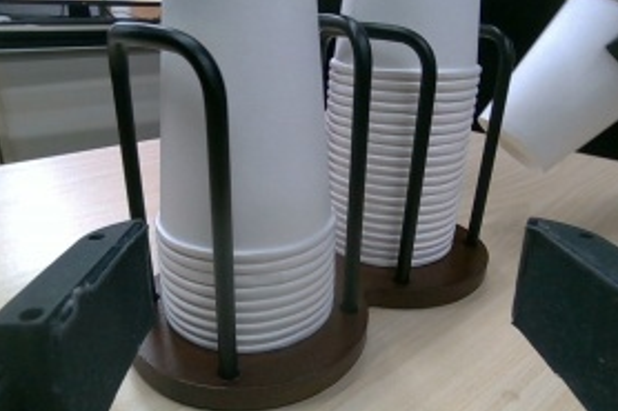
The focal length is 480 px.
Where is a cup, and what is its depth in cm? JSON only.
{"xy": [576, 89], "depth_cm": 26.6}
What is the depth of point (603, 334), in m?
0.07
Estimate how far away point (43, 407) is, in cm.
6.5
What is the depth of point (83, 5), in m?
1.72
